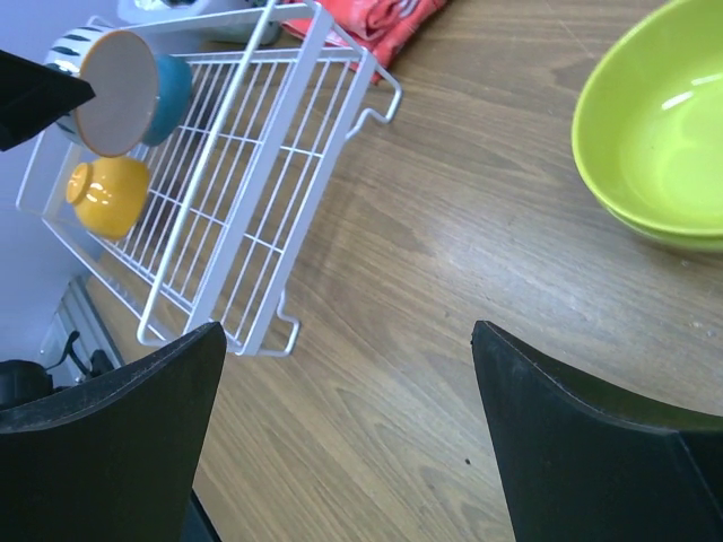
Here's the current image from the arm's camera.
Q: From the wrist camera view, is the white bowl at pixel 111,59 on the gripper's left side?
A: Yes.
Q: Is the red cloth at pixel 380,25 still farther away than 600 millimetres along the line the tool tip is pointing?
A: No.
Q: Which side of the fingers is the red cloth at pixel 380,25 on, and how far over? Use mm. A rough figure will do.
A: Right: 21 millimetres.
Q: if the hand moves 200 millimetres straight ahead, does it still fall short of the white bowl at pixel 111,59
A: Yes.
